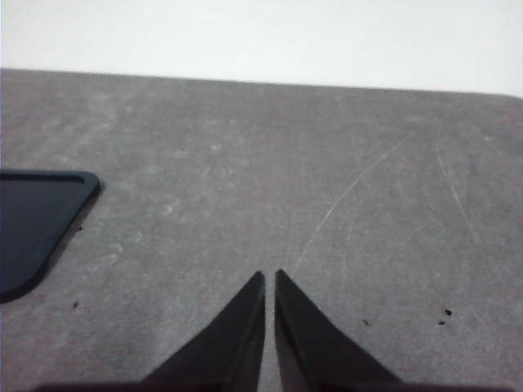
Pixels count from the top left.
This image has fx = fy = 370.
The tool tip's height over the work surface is 12 centimetres.
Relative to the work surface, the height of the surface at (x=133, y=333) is 0 centimetres.
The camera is 21 centimetres above the work surface.
